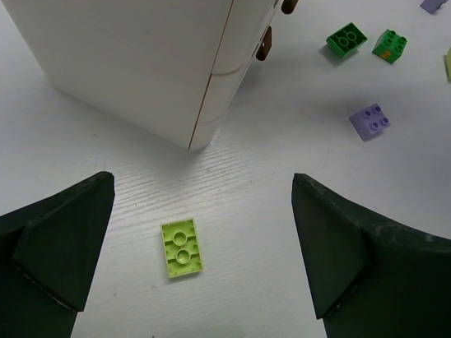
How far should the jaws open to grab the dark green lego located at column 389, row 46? ~0.034 m
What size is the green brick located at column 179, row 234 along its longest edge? ~0.048 m
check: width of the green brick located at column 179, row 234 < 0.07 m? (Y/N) Y
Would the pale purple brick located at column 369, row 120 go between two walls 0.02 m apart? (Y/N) N
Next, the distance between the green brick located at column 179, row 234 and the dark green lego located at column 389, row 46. ~0.361 m
